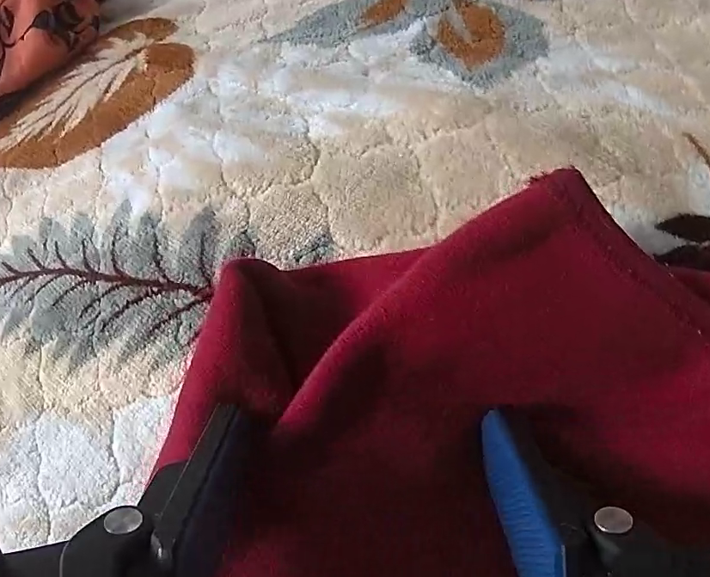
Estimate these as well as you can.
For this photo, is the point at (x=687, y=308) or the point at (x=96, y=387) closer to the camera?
The point at (x=687, y=308) is closest.

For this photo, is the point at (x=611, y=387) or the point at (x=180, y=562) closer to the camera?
The point at (x=180, y=562) is closest.

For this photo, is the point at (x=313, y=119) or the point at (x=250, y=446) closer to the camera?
The point at (x=250, y=446) is closest.

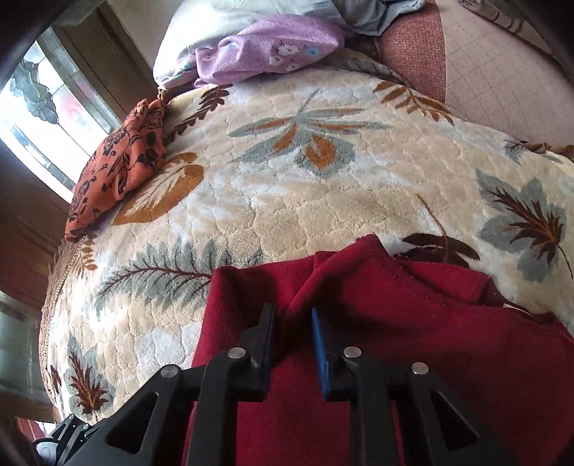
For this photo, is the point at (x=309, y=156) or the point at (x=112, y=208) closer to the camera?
The point at (x=309, y=156) is closest.

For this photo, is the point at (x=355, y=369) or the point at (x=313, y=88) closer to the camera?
The point at (x=355, y=369) is closest.

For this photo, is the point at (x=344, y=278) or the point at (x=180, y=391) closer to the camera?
The point at (x=180, y=391) is closest.

